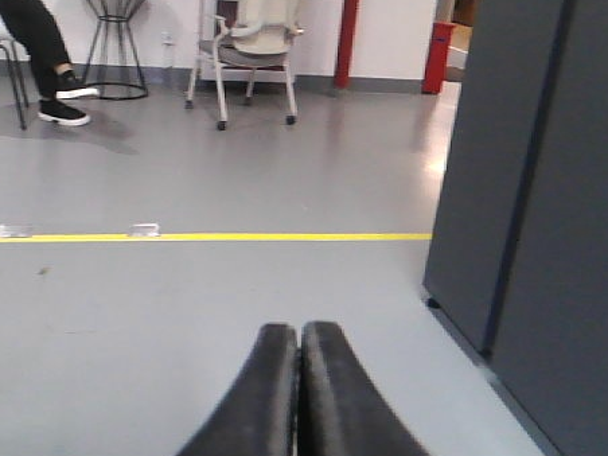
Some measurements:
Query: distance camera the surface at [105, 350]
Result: 1.72 meters
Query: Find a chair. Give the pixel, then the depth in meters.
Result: [253, 30], 3.70 meters
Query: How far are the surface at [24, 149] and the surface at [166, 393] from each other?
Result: 2.02 meters
